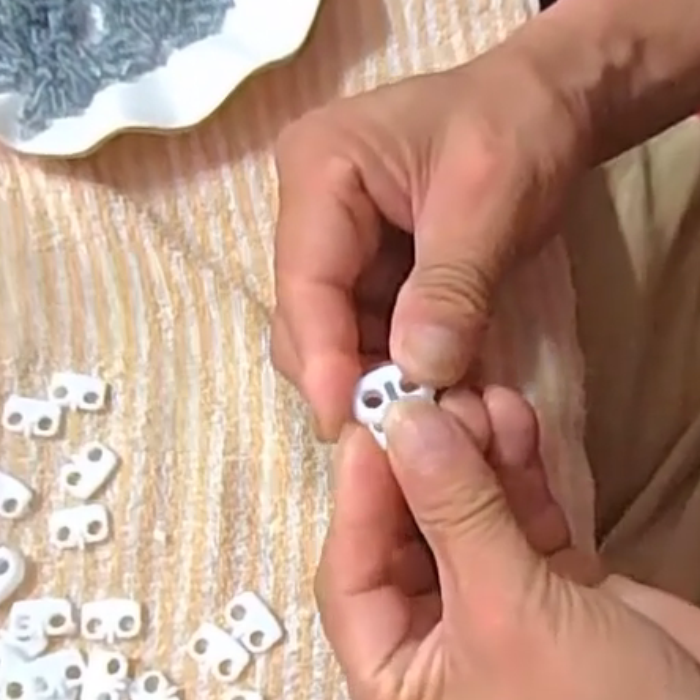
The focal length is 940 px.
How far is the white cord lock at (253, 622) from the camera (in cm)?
29.0
